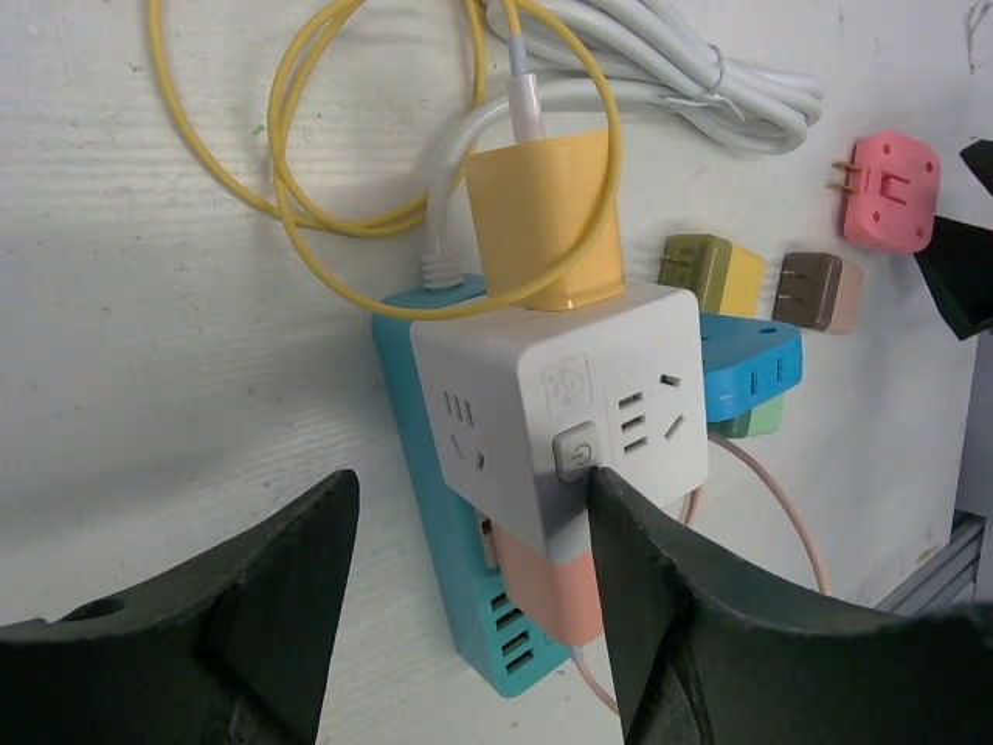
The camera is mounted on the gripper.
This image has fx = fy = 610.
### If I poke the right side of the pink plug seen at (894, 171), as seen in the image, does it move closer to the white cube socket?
yes

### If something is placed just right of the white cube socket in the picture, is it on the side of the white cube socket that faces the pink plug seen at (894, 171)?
yes

